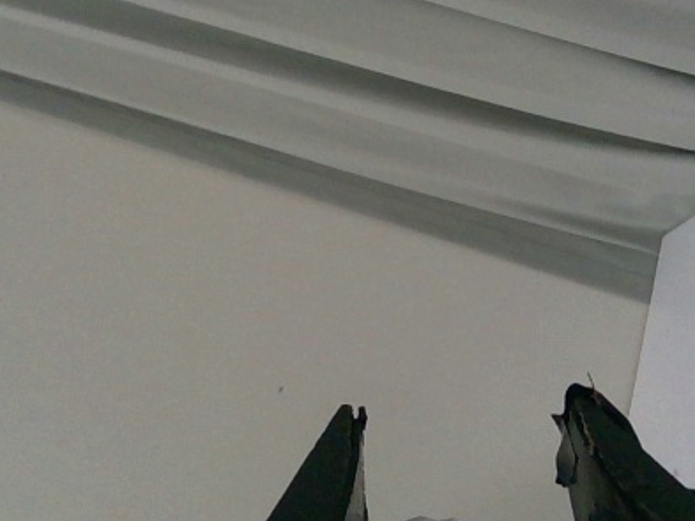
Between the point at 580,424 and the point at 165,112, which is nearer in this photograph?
the point at 580,424

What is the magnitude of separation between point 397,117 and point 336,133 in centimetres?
9.3

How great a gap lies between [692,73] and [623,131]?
0.105 metres

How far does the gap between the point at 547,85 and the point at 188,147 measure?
46.2 centimetres

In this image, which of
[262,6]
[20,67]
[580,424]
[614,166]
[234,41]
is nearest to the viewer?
[580,424]

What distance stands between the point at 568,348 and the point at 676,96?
0.353 metres

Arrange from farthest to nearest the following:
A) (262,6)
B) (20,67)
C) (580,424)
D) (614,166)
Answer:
(20,67)
(614,166)
(262,6)
(580,424)

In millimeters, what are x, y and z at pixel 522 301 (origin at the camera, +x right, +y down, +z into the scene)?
(211, 49, 839)

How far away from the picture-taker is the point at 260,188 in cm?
86.3

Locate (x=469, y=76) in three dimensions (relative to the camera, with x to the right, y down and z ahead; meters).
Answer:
(0.105, -0.159, 0.602)

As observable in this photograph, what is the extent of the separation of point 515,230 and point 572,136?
210 mm

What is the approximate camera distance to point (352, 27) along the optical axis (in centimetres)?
57.2

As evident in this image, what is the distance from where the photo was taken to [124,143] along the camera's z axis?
2.867 ft

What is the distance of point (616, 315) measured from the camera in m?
0.837

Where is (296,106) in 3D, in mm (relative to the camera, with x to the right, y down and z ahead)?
(-52, -159, 729)

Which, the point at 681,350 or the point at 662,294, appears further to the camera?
the point at 662,294

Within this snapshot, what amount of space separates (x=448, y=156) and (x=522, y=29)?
0.247 m

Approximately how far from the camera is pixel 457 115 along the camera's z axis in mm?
672

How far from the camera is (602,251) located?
854 mm

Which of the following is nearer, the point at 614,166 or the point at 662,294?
the point at 614,166

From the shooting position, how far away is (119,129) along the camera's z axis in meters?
0.878

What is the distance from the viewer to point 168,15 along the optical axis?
621mm

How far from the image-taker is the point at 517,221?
2.821 ft
